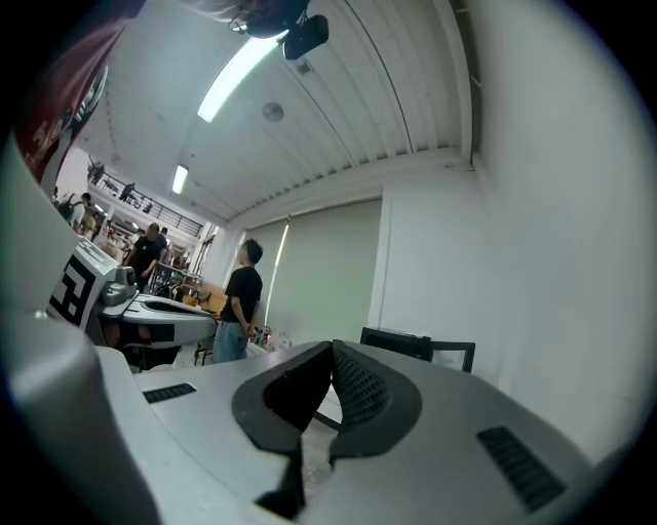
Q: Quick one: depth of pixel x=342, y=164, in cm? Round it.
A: 196 cm
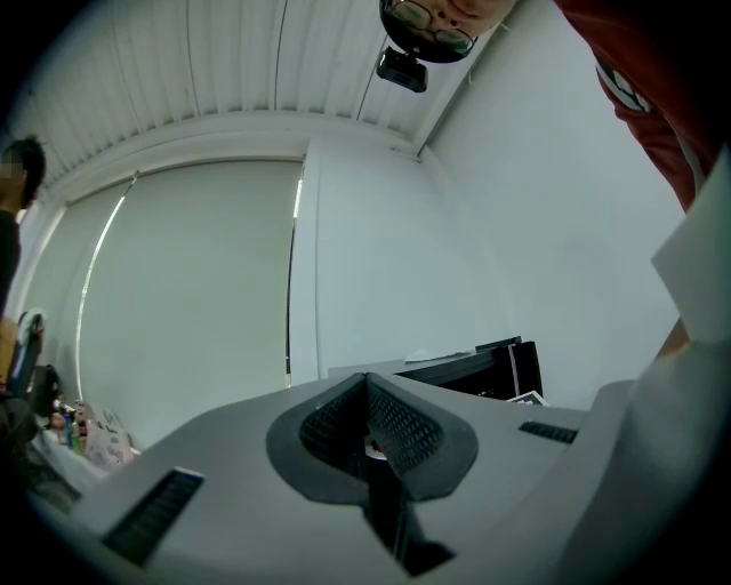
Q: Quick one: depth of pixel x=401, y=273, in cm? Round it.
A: 93 cm
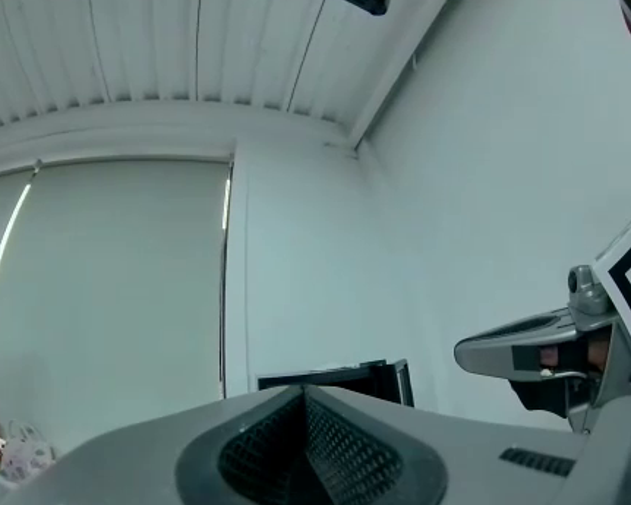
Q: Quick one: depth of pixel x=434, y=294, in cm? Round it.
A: 124 cm
